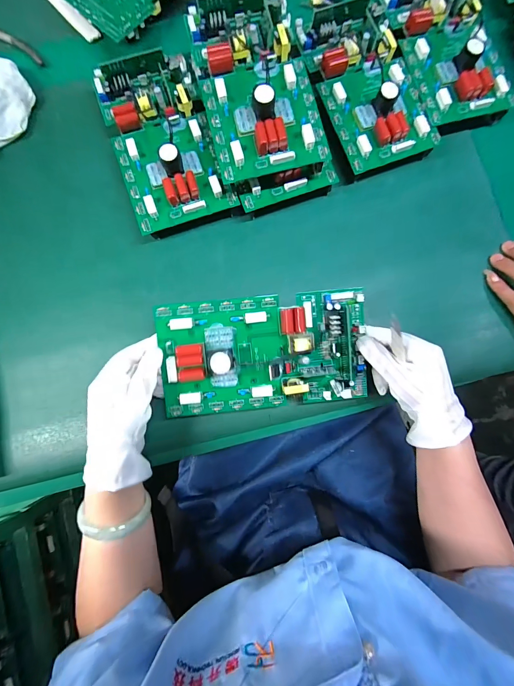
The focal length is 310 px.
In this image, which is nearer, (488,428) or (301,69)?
(301,69)

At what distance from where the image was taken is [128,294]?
0.402m

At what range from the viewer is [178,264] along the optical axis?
405mm

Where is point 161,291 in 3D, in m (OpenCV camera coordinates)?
(-0.125, -0.067, 0.404)

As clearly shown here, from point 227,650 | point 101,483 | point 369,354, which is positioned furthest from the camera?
point 369,354

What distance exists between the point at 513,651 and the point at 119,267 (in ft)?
1.669

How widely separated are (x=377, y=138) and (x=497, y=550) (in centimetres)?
48.6

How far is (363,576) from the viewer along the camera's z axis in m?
0.278

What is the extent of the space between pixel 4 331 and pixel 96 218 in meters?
0.186

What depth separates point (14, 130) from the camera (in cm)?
40.7

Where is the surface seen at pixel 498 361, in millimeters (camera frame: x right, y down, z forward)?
(318, 25, 402)

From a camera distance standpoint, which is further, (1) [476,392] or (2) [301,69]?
(1) [476,392]

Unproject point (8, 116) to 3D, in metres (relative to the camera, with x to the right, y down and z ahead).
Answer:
(-0.322, -0.293, 0.402)

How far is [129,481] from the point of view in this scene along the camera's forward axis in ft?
0.977

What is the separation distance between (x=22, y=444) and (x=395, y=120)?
0.596 meters

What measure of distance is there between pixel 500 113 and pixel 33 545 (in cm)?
90.8

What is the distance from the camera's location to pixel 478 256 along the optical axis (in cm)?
41.4

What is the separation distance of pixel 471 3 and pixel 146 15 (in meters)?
0.427

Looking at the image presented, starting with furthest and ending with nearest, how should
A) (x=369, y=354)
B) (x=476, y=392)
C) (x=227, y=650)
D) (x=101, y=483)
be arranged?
(x=476, y=392) > (x=369, y=354) > (x=101, y=483) > (x=227, y=650)

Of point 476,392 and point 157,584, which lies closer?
point 157,584

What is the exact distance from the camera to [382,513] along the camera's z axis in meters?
0.436

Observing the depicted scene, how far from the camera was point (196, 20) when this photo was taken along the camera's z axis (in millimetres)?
369

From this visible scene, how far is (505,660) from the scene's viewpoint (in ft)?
0.644
